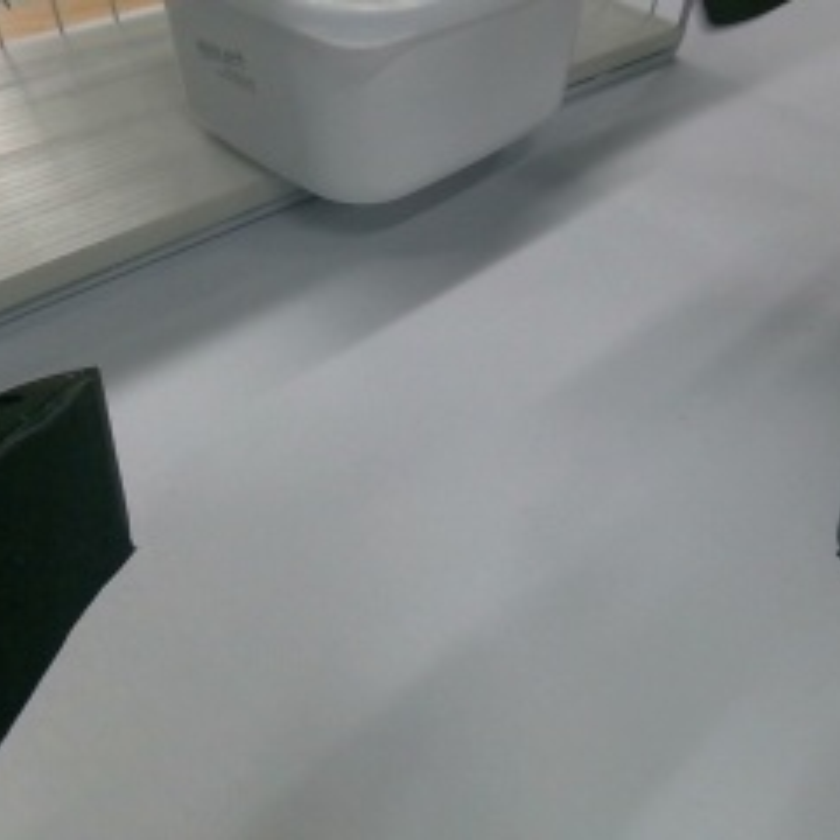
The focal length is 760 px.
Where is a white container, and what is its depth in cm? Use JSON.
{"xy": [362, 92], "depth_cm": 20.8}
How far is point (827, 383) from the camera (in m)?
0.220
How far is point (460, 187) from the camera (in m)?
0.284
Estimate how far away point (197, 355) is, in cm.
21.7
